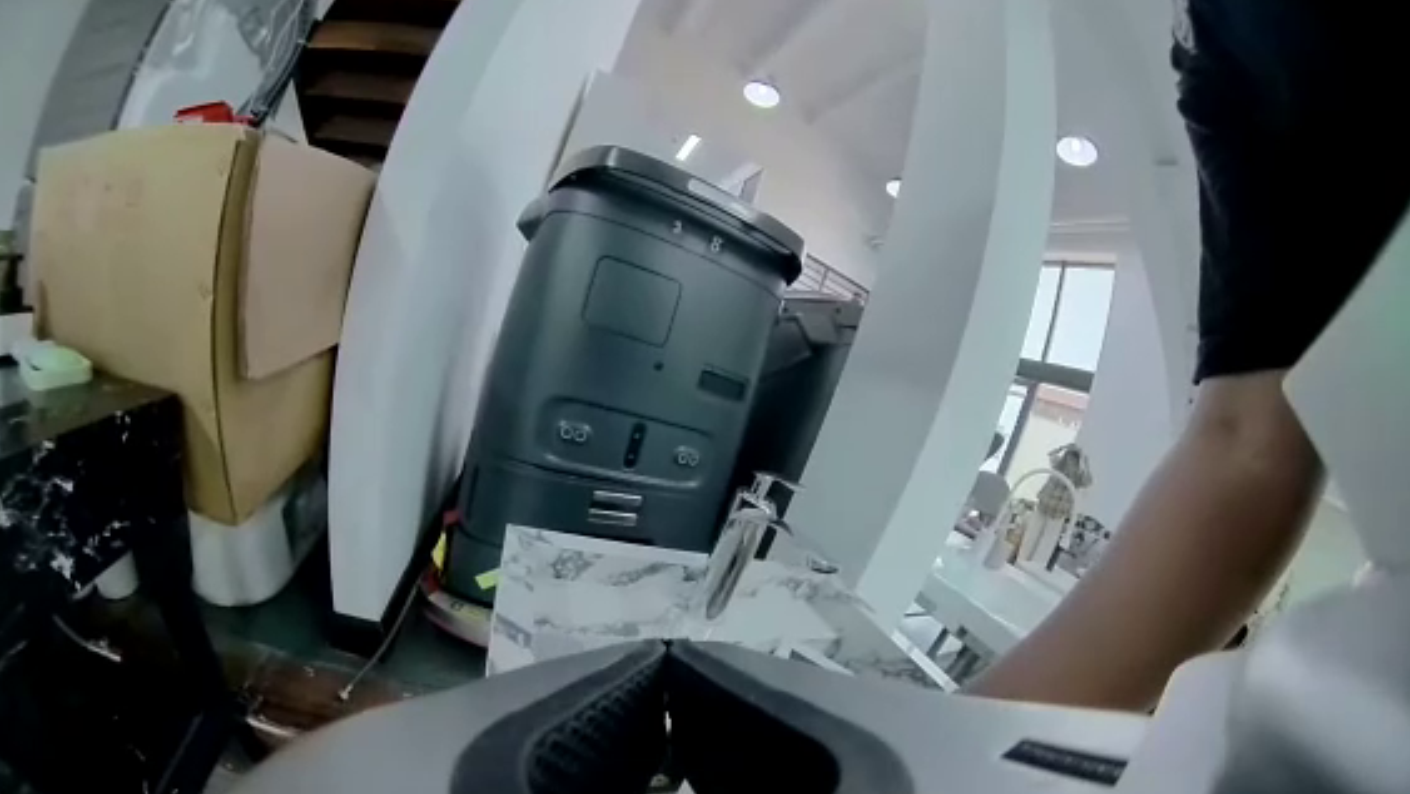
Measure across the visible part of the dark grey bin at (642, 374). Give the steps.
Physical size ≈ 53.4 cm
Edges: (488, 362), (749, 422)
Apparent size = sqrt((749 - 488)^2 + (422 - 362)^2) = 268 px
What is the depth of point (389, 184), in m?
0.393
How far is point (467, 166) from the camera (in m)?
0.490
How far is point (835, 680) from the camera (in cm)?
7.5
